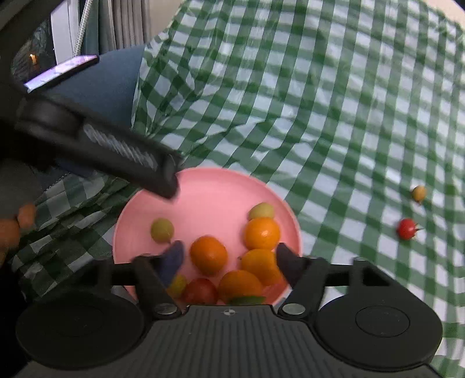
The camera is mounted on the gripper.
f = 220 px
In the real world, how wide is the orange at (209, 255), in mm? 38 millimetres
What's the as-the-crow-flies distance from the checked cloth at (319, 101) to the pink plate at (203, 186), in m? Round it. 0.32 metres
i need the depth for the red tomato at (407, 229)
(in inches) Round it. 9 inches
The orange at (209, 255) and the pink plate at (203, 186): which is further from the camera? the pink plate
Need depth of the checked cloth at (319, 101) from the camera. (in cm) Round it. 40 centimetres
